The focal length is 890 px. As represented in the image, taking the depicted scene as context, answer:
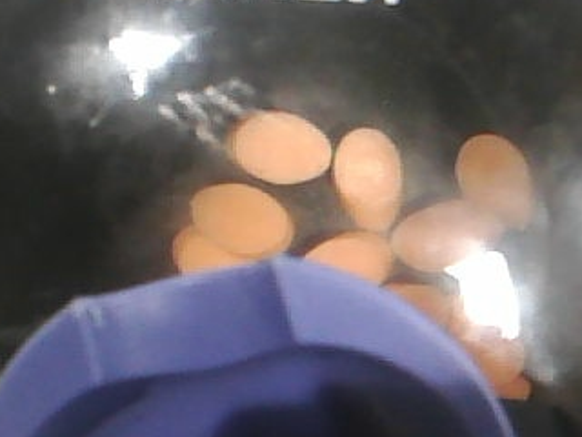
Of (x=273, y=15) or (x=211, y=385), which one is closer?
(x=211, y=385)

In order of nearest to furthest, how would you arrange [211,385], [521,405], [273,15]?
1. [211,385]
2. [521,405]
3. [273,15]

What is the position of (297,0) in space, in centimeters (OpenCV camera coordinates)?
(0.1, -3.5, 14.6)

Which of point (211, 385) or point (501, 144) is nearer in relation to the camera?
point (211, 385)

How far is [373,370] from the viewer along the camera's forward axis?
7.8cm

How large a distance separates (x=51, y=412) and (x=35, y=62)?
8.8 cm

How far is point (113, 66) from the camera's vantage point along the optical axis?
15.3cm

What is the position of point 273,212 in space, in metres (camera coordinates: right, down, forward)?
(-0.003, -0.001, 0.163)

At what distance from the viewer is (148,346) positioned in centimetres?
7.5

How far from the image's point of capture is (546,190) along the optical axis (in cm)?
15.2

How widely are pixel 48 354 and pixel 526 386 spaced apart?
0.101 meters

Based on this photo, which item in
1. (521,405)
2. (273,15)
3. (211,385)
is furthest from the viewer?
(273,15)

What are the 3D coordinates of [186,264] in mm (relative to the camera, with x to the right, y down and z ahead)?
(-19, 8, 161)

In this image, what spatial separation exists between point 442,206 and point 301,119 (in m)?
0.029

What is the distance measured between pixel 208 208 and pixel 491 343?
0.185 ft

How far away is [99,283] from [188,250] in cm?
2.1

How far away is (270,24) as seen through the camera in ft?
0.488

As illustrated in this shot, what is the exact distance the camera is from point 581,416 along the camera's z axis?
150 millimetres

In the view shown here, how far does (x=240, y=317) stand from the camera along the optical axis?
0.247ft

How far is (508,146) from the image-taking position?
0.155 m

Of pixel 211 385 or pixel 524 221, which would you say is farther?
pixel 524 221

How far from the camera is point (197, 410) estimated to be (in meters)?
0.081
